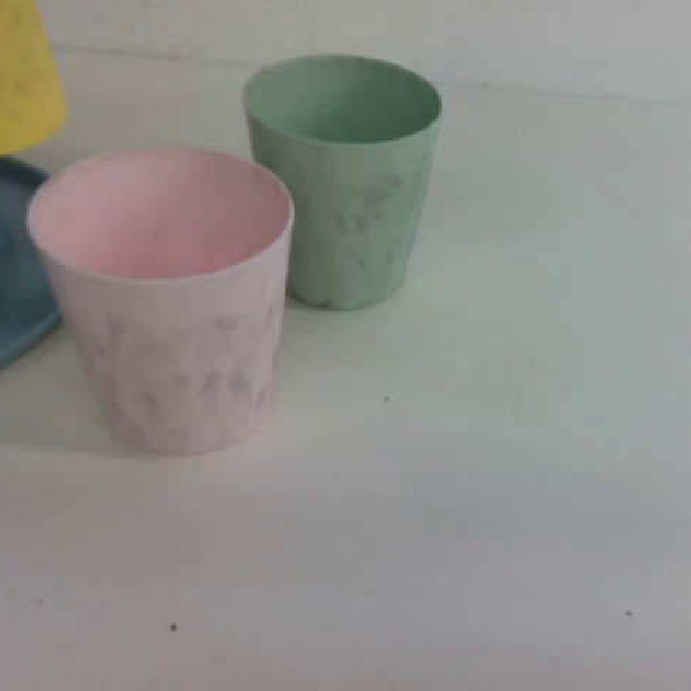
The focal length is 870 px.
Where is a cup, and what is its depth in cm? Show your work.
Location: (164, 244)
Endpoints: (136, 445), (167, 150)
Size in the image = √((167 − 136)² + (445 − 150)²) = 297 px
Actual size ≈ 10.1 cm
Distance = focal length × actual size / size in the image = 870 × 10.1 / 297 = 29.6 cm
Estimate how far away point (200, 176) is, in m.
0.303
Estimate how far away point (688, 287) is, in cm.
42.0
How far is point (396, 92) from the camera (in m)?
0.371
